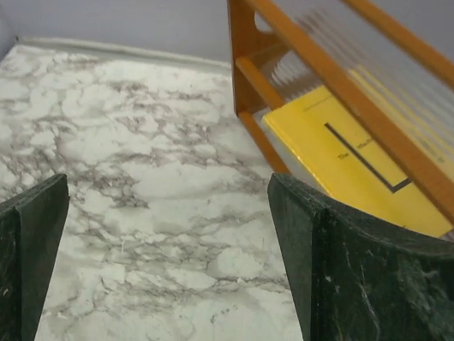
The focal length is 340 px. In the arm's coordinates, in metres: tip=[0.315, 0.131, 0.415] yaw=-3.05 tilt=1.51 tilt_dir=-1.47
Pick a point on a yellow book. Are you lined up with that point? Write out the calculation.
Yellow book: pixel (354, 162)
Spot straight below the gripper: (223, 316)
Gap right in the picture ≈ 0.169 m
Gap up in the picture ≈ 0.126 m
Picture right, in the arm's axes = (cos(yaw), sin(yaw)) = (cos(-3.05), sin(-3.05)) = (-0.996, -0.091)
Picture up, in the arm's axes = (-sin(yaw), cos(yaw)) = (0.091, -0.996)
Move = gap right × picture right + gap up × picture up = 0.169 × (-0.996, -0.091) + 0.126 × (0.091, -0.996) = (-0.157, -0.141) m
Goal = tip + move = (0.315, 0.131) + (-0.157, -0.141) = (0.158, -0.010) m
Length of the move = √((-0.157)² + (-0.141)²) = 0.211 m
Lined up (within 0.02 m)? 0.211 ≥ 0.02, so no
